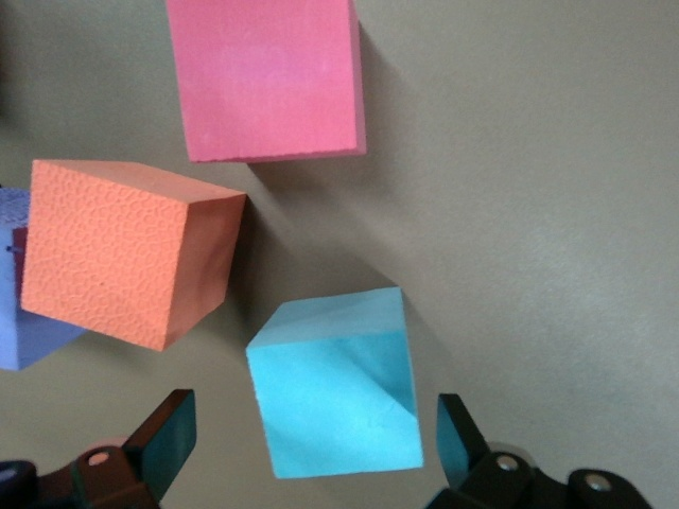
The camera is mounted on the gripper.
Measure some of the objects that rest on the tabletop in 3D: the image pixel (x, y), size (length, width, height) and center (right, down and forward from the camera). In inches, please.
- pink cube: [138, 253], [2.4, 2.4, 2.5], [-3.3, -0.2, 7.2] in
- light blue cube: [332, 376], [2.3, 2.3, 2.4], [0.1, 2.0, 7.3] in

